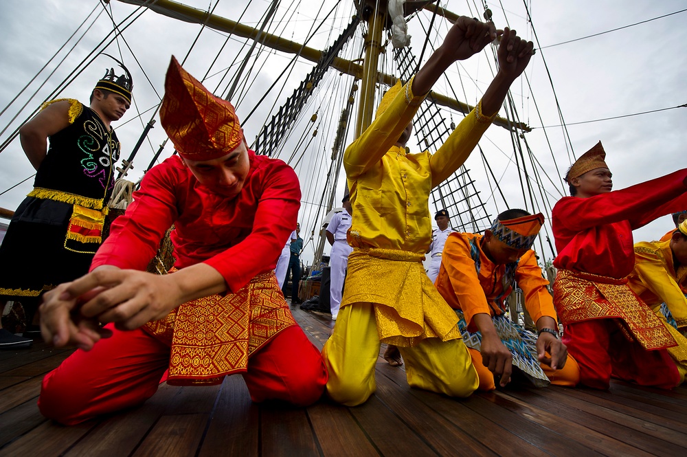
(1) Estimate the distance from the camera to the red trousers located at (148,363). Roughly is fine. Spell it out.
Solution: One hundred seven centimetres.
